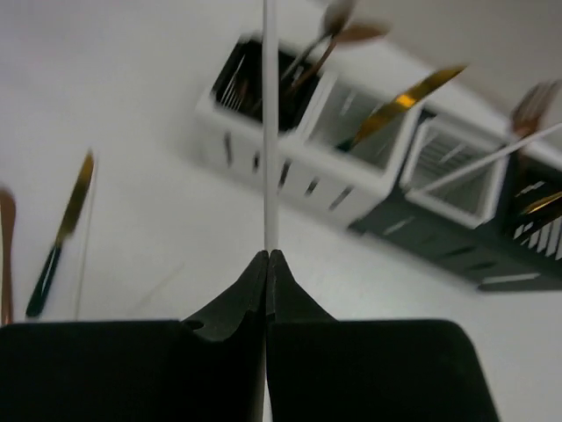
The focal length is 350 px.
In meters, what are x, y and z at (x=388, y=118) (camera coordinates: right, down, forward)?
(0.100, -0.090, 0.326)

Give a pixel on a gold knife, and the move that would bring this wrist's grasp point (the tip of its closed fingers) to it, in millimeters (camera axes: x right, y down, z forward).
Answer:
(408, 97), offset (118, -123, 159)

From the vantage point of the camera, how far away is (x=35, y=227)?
0.388 meters

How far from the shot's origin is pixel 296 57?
12.77 inches

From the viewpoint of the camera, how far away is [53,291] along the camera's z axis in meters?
0.373

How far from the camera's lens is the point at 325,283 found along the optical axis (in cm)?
40.5

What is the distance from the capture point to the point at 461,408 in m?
0.028

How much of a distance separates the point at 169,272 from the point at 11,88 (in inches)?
12.09

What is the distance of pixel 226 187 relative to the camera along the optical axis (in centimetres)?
42.2

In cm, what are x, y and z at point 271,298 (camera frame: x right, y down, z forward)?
(-0.3, 2.2, 9.2)

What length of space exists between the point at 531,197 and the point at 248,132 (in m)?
0.279

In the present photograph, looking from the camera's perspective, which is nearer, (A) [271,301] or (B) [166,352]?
(B) [166,352]

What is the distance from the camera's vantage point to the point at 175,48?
46.3cm

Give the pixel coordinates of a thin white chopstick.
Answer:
(270, 132)

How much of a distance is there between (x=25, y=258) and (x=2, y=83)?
0.740ft

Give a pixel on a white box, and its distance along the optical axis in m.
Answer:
(290, 176), 0.351 m

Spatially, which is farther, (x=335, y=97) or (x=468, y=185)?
(x=335, y=97)

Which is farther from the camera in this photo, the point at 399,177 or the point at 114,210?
the point at 114,210

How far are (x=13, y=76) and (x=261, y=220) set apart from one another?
361mm

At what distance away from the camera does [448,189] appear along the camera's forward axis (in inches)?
14.75
